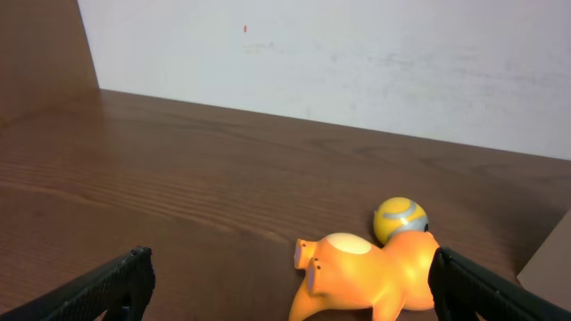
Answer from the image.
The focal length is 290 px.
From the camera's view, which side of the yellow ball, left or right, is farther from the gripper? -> right
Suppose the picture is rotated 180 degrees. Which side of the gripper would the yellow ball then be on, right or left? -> left
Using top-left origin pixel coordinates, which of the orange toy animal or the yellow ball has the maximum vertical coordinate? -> the orange toy animal
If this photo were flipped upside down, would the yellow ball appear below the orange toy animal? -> yes
